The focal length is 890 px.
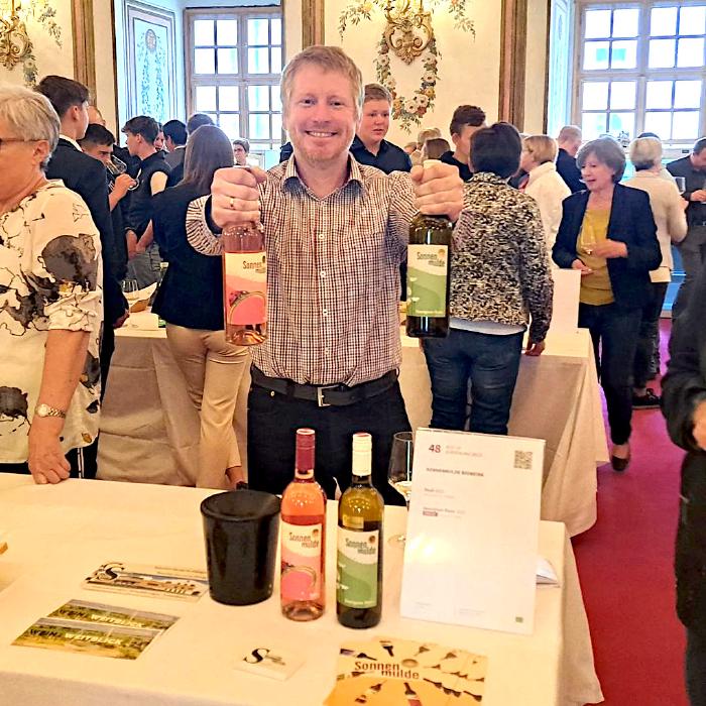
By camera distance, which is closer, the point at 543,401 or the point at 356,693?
the point at 356,693

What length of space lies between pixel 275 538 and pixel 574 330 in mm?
2476

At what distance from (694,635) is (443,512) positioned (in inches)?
18.6

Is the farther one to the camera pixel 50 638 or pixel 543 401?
pixel 543 401

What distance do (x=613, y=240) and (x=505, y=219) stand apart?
110 centimetres

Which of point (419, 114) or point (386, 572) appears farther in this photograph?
point (419, 114)

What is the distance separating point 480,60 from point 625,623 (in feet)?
17.5

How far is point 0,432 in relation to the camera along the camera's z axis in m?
1.93

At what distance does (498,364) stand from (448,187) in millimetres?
1568

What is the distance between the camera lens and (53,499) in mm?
1655

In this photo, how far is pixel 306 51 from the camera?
1.72 m

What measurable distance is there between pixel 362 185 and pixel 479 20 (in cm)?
568

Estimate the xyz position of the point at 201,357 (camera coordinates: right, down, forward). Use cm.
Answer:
(-56, 2, 332)

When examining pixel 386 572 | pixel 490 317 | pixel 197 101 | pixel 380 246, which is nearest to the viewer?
pixel 386 572

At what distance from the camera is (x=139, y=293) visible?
13.9 ft

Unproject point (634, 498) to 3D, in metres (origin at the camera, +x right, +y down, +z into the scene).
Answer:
(1.19, 0.61, 3.77)

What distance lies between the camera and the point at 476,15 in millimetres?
6961

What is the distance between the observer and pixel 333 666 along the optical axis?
3.60ft

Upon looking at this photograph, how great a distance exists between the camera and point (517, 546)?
1196mm

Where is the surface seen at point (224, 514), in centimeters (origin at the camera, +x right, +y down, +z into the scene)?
(-17, 22, 121)

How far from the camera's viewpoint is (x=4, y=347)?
1.91 meters

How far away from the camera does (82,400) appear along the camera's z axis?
204cm

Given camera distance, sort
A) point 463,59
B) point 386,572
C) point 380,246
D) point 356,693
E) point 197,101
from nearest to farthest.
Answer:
point 356,693
point 386,572
point 380,246
point 463,59
point 197,101
